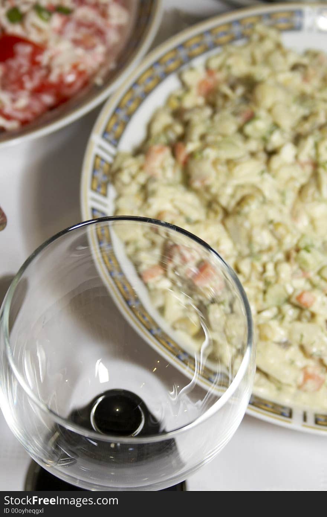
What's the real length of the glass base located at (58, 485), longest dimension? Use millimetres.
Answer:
about 66 millimetres
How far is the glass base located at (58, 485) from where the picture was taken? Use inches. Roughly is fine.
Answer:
about 14 inches
